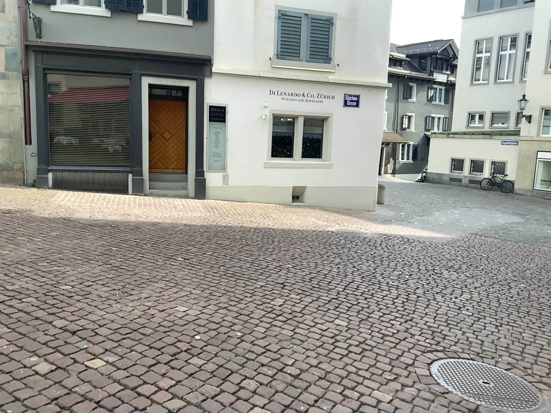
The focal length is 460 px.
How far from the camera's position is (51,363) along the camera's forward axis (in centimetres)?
263

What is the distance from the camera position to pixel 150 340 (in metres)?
3.10

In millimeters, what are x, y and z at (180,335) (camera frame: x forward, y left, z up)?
(3230, 635, -908)

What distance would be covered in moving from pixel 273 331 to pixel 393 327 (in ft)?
3.73

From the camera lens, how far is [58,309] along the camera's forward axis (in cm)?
340

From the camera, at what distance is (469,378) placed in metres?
3.20

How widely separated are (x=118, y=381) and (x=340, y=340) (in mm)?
1704

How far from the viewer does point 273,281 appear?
493 centimetres

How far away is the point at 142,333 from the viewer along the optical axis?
10.4 feet

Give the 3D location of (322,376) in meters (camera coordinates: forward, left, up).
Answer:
(2.92, -0.33, -1.08)

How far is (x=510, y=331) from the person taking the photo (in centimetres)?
421

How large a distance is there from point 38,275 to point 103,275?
552 mm

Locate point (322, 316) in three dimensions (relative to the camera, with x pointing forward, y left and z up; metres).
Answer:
(4.03, -0.46, -0.96)

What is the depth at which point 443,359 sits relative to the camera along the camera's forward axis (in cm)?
345

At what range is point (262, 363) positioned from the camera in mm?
2982
